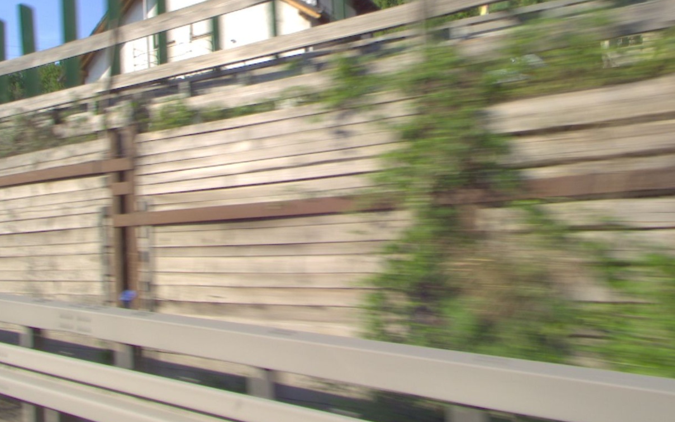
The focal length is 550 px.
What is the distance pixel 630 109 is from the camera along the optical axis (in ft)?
9.32

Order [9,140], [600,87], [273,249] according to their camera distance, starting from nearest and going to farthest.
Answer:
[600,87] → [273,249] → [9,140]

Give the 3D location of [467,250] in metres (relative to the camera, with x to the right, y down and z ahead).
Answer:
(0.74, 0.21, 3.15)

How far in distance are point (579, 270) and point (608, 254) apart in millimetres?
157

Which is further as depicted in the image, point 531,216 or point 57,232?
point 57,232

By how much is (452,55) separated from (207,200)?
6.86ft

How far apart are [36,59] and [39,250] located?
6.56 ft

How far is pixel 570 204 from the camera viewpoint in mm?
2976

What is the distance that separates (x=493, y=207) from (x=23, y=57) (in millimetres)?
5389

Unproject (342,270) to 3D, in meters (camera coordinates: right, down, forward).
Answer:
(0.03, 0.38, 3.63)

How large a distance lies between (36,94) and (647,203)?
20.7 ft

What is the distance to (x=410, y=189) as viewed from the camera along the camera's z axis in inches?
132

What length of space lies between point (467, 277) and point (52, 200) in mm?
4063

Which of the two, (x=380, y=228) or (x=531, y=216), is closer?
(x=531, y=216)

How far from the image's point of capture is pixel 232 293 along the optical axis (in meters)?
4.05

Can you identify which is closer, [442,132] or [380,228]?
[442,132]

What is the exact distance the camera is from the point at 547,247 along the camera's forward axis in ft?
9.81

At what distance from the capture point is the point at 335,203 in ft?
11.9

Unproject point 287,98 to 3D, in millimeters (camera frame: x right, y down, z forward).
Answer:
(-361, -774, 3923)

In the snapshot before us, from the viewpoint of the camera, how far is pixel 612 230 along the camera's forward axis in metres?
2.86

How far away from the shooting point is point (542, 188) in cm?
299

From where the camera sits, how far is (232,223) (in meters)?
4.07

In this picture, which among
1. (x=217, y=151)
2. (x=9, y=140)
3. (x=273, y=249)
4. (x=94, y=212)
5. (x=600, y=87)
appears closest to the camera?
(x=600, y=87)
